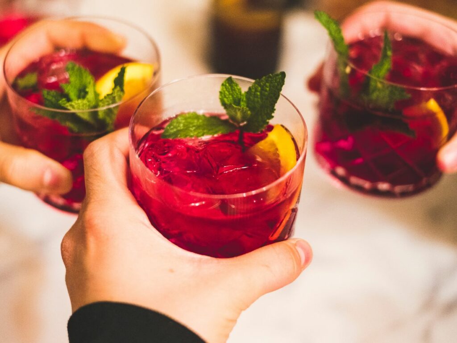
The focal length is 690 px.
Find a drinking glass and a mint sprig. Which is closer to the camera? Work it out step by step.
Drinking glass: at (53, 130), depth ≈ 36.8 cm
Mint sprig: at (235, 108), depth ≈ 32.5 cm
Compare the depths: 32.5 < 36.8
Closer: mint sprig
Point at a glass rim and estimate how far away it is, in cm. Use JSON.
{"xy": [222, 195], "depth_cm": 29.5}
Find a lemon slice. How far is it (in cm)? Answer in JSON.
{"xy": [130, 79], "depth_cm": 38.5}
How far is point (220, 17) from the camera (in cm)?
48.2
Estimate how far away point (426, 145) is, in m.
0.393
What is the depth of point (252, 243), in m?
0.319
